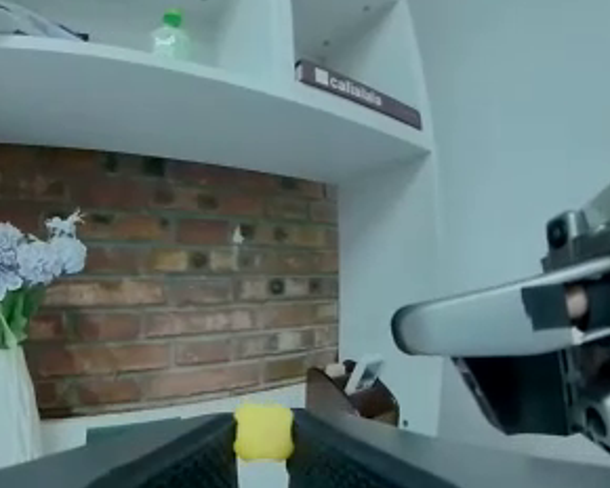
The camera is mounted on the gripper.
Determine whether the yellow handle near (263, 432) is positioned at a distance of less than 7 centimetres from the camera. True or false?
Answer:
false
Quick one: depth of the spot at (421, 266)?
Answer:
53.1 centimetres
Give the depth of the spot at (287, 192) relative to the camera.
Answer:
71.0 centimetres
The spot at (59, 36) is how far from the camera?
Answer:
23.4 centimetres
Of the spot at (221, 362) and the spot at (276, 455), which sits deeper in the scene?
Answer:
the spot at (221, 362)
